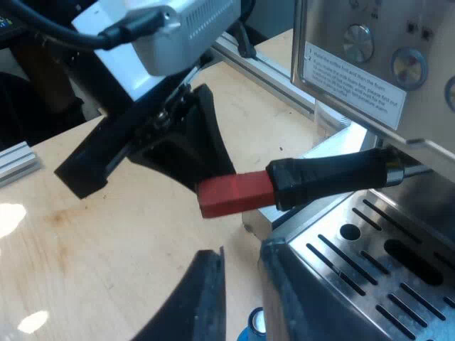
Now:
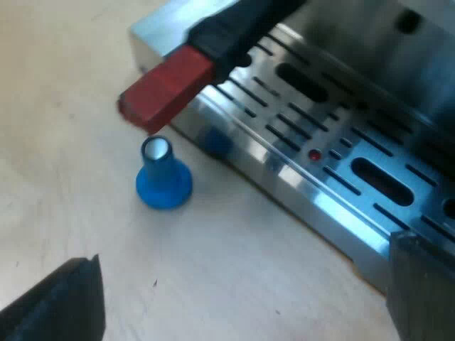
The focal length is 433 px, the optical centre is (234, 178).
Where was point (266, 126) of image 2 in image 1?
[377, 307]
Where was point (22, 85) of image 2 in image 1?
[139, 234]
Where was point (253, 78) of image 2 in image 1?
[361, 252]
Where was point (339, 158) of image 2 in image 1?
out of view
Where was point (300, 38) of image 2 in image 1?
[409, 214]
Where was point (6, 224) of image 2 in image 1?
out of view
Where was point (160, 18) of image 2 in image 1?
hidden
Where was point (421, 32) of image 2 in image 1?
out of view
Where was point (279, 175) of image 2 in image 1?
out of view
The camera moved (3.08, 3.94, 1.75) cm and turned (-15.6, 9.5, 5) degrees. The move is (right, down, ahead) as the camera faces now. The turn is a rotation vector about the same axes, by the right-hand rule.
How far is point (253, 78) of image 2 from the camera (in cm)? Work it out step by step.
In image 1: (361, 252)
Lens distortion: small
With the camera's turn undone = (361, 252) rotated by (15.6, -9.5, -5) degrees = (286, 125)
Parallax in y = 125 - 78 = 47 px
Pixels from centre = 125 - 178 = -53 px
Depth = (focal length × move down - pixels from centre × move ahead) / parallax = (433 × 3.94 - (-53) × 1.75) / 47 = (1706.02 - (-92.75)) / 47 = 1798.77 / 47 = 38.3 cm
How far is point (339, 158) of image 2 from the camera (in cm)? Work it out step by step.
In image 1: out of view, so can't triangulate
Depth ≈ 35.8 cm
